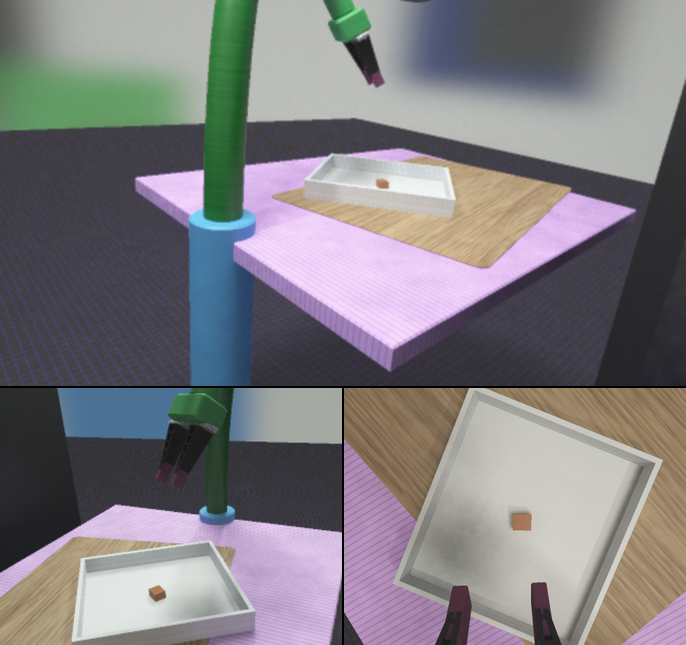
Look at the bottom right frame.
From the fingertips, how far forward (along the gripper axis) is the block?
about 6.7 in
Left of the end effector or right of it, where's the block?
right
